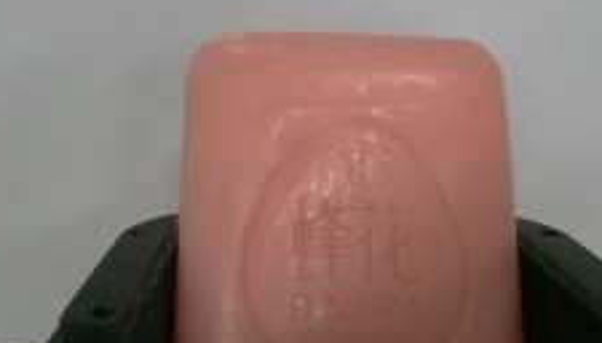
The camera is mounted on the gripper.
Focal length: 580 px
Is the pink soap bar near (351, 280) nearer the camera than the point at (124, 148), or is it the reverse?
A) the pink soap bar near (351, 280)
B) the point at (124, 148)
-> A
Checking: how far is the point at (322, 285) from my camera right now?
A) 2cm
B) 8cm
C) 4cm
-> B
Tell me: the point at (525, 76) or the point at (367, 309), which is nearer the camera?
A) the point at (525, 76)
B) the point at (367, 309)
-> B
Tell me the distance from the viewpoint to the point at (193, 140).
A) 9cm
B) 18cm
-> A
